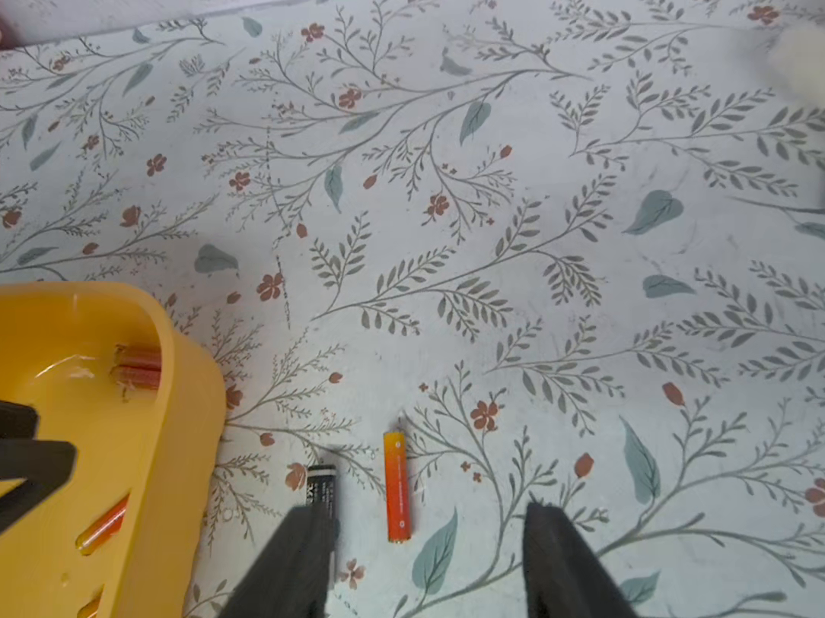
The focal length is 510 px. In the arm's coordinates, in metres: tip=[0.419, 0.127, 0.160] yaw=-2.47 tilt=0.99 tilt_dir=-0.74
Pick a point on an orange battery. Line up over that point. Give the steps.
Orange battery: at (396, 473)
Spot straight below the gripper: (505, 546)
Offset right in the image ≈ -0.047 m
Offset up in the image ≈ 0.027 m
Image right, in the arm's axes = (cos(yaw), sin(yaw)) = (cos(-2.47), sin(-2.47)) = (-0.783, -0.622)
Image up, in the arm's axes = (-sin(yaw), cos(yaw)) = (0.622, -0.783)
Move = offset right · image right + offset up · image up = -0.047 · (-0.783, -0.622) + 0.027 · (0.622, -0.783) = (0.054, 0.008) m
Goal = tip + move = (0.419, 0.127) + (0.054, 0.008) = (0.473, 0.135) m
Distance to move = √(0.054² + 0.008²) = 0.055 m
Lined up before moving (within 0.02 m)? 0.055 ≥ 0.02, so no
